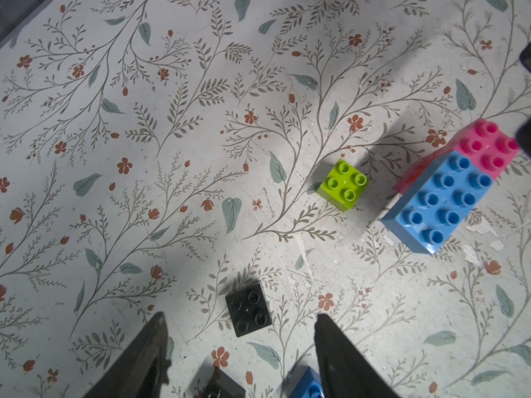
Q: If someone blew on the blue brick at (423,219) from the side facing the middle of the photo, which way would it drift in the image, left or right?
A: right
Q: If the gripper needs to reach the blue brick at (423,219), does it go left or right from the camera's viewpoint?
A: right
